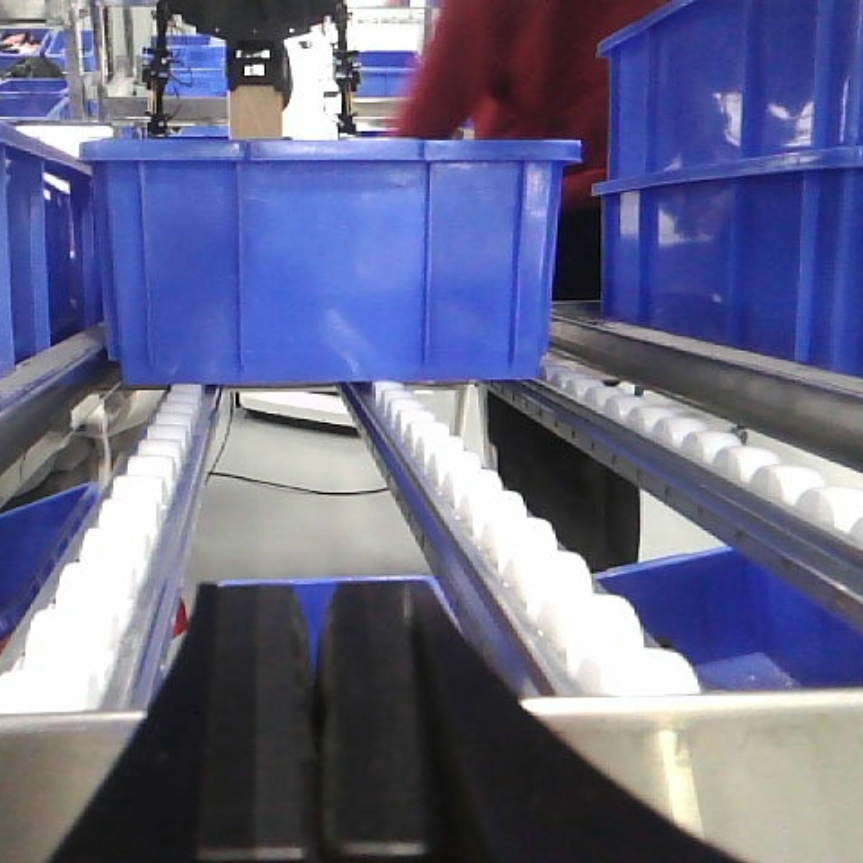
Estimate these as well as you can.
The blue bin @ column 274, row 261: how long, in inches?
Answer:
approximately 13.0 in
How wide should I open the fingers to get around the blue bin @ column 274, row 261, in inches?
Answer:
approximately 6.9 in
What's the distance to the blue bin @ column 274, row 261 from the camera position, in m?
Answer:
approximately 0.640 m
